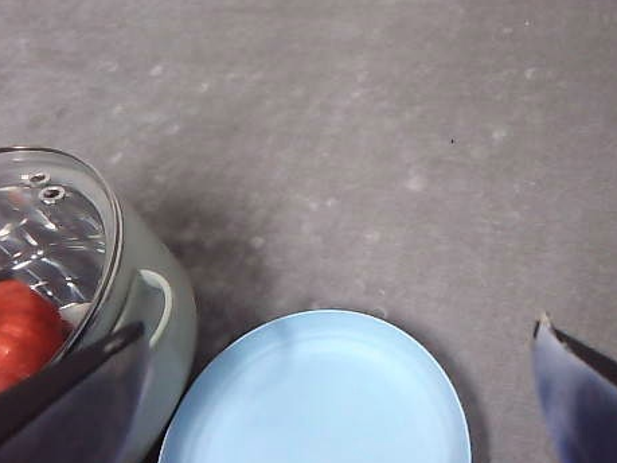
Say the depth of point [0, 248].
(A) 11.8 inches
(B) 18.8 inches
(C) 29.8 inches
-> (B)
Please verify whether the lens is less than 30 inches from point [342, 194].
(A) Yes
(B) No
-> (A)
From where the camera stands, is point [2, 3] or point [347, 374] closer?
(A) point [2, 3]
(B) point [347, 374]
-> (B)
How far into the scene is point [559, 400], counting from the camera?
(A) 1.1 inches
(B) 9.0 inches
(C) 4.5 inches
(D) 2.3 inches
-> (C)
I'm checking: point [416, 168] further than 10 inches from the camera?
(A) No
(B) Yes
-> (B)
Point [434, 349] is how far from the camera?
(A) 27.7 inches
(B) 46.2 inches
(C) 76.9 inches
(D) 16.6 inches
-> (D)
